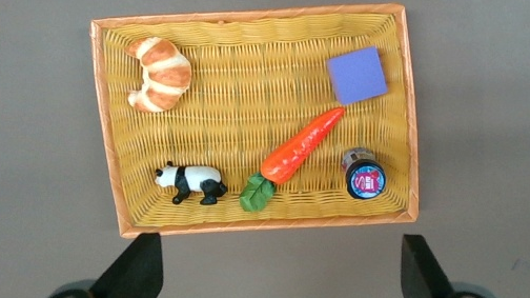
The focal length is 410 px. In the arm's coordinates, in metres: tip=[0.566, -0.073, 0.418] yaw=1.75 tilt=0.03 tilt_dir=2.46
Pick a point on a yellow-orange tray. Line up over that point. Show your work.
Yellow-orange tray: pixel (251, 14)
Going straight down, the gripper lands at: (294, 127)
Offset right in the image ≈ -0.049 m
Offset up in the image ≈ 0.151 m
Image right, in the arm's axes = (cos(yaw), sin(yaw)) = (cos(1.75), sin(1.75)) = (-0.178, 0.984)
Image up, in the arm's axes = (-sin(yaw), cos(yaw)) = (-0.984, -0.178)
Move = offset right · image right + offset up · image up = -0.049 · (-0.178, 0.984) + 0.151 · (-0.984, -0.178) = (-0.140, -0.075) m
New position = tip + move = (0.566, -0.073) + (-0.140, -0.075) = (0.426, -0.148) m
Length of the move = √((-0.140)² + (-0.075)²) = 0.159 m
Lined up to begin with (within 0.02 m)? 0.159 ≥ 0.02, so no
